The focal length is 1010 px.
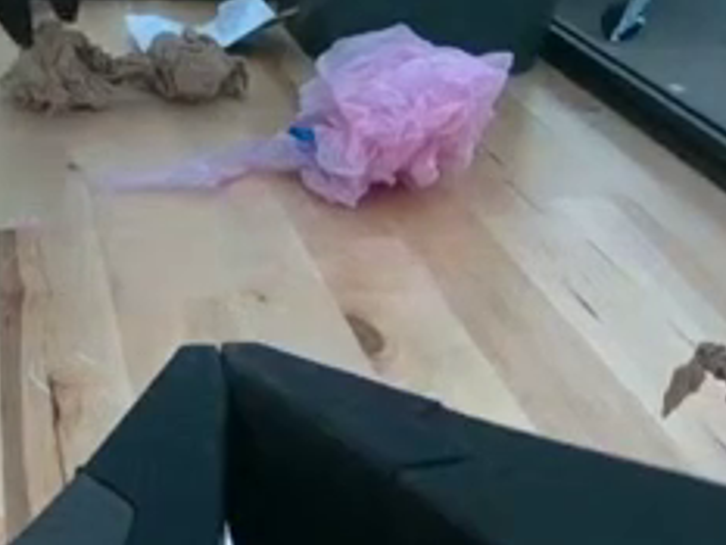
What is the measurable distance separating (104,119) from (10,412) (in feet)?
0.795

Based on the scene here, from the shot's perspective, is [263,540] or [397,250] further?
[397,250]

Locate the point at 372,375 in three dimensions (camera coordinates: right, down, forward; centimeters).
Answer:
(0.1, 3.6, 37.0)

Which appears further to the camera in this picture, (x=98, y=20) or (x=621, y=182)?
(x=98, y=20)

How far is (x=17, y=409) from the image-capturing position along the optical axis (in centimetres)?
31.9

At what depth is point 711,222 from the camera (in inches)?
20.53

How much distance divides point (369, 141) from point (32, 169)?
0.520ft

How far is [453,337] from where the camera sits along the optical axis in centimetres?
40.1

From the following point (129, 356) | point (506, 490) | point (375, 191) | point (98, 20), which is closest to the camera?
point (506, 490)

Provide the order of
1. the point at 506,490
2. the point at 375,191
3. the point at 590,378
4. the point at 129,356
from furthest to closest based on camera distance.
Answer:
1. the point at 375,191
2. the point at 590,378
3. the point at 129,356
4. the point at 506,490

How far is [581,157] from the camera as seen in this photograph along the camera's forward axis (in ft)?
1.871

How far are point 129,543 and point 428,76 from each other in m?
0.433

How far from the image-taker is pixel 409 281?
431 mm

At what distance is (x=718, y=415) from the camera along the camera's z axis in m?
0.388

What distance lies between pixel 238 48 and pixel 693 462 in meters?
0.390

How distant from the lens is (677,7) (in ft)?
12.308

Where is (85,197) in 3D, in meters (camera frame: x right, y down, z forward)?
(-0.126, -0.034, 0.446)

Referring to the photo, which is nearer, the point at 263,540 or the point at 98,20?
the point at 263,540

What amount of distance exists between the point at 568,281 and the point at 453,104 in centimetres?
9.4

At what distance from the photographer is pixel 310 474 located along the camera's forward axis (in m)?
0.078

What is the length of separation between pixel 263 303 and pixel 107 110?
0.191 m

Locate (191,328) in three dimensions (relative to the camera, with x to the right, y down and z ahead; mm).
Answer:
(-65, 21, 376)

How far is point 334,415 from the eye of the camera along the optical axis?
0.080 m
